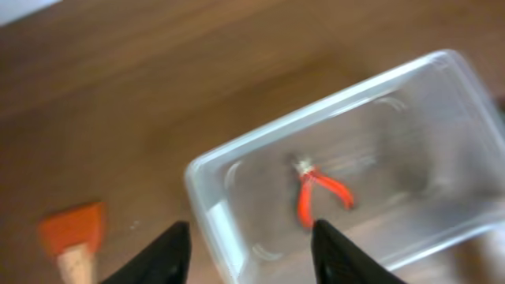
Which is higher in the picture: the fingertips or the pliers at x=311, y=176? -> The pliers at x=311, y=176.
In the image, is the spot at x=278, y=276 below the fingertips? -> Yes.
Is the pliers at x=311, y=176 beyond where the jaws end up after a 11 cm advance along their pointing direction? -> Yes.
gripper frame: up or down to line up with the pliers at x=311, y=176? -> Down.
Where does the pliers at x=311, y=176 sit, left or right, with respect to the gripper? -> Right.
